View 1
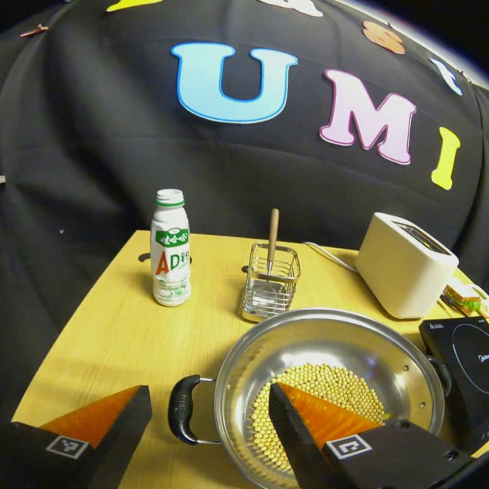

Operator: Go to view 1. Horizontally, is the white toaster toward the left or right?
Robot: Right.
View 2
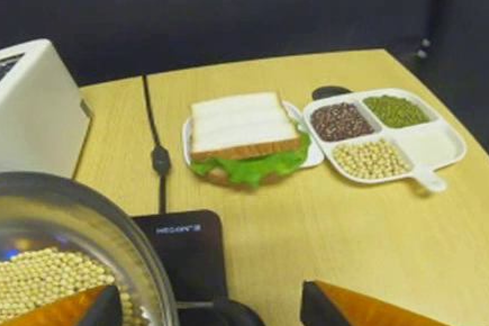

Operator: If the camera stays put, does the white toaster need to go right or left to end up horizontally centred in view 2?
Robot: Right.
